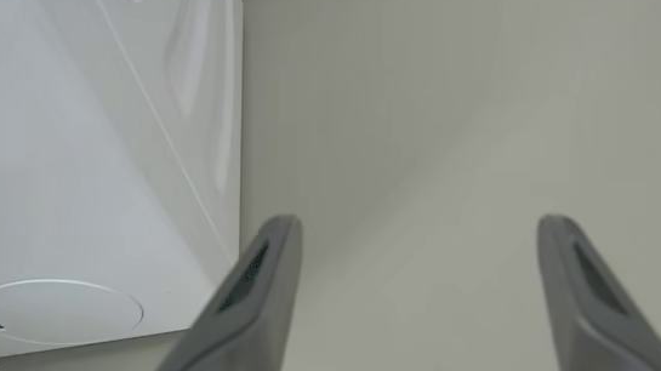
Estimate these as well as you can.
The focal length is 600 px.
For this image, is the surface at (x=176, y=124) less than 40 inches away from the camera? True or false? True.
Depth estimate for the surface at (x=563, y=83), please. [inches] 26.7 inches.
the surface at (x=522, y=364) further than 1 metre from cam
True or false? False.
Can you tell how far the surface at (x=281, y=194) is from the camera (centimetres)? 63.4 centimetres.
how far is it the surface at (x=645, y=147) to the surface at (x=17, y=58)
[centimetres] 57.0 centimetres.
